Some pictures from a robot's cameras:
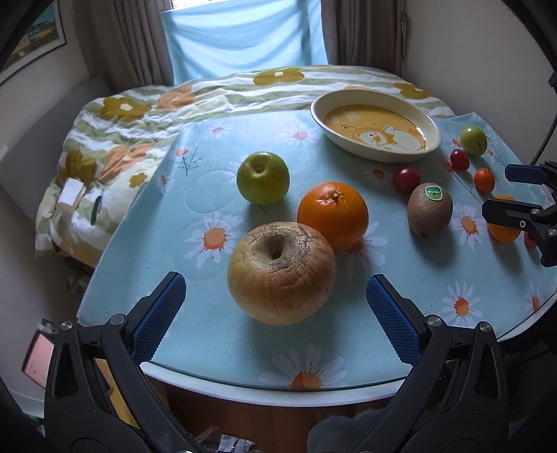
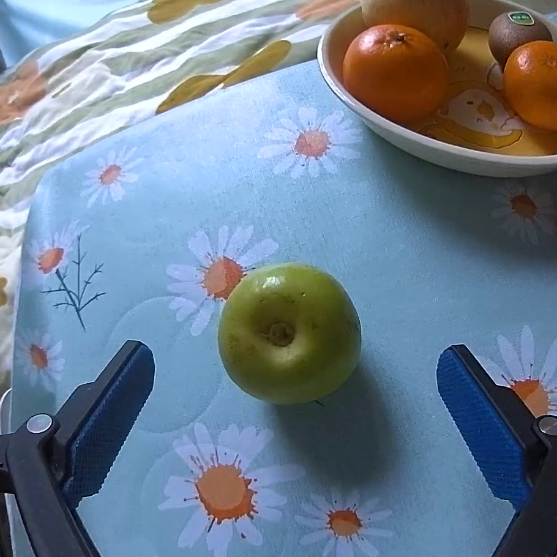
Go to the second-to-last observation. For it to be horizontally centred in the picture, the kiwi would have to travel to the left.
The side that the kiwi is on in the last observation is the right.
